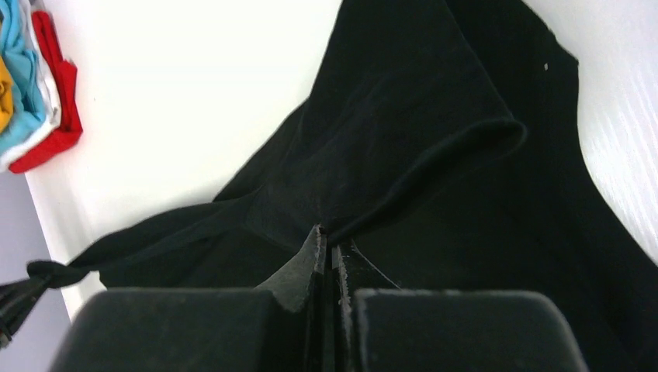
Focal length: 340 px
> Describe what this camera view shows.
A large piece of black fabric lies partly folded and rumpled on a white surface, with dark gripper fingers at the bottom edge of the view. Some folded colored cloths are visible in the top left corner. Another dark object, which looks like part of a second gripper, is at the left edge near the fabric.
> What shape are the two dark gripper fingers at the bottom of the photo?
They are wide, blocky pieces that narrow to thin tips where they meet in the middle.
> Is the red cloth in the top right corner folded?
The red cloth is at the top left, not the top right, and it does look folded.
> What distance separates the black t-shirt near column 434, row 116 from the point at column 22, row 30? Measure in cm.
62.2 cm or so.
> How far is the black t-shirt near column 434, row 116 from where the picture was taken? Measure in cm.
Roughly 24.6 cm.
